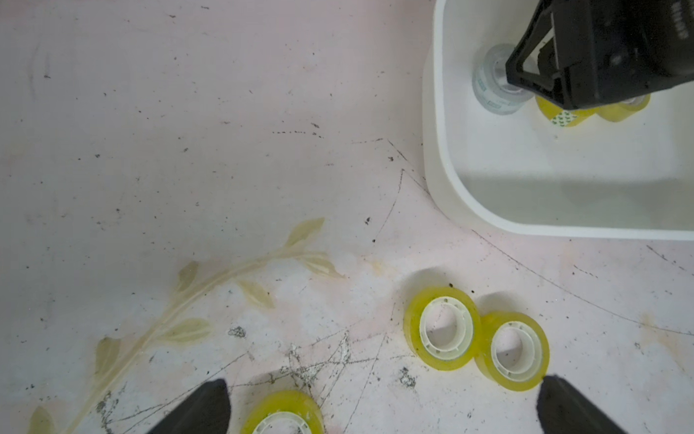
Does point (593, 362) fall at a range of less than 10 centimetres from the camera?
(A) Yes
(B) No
(B)
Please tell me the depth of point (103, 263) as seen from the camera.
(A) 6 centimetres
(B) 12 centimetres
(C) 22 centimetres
(C)
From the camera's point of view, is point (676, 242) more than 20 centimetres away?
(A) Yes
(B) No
(A)
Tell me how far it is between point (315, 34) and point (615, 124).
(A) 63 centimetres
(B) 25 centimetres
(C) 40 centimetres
(B)
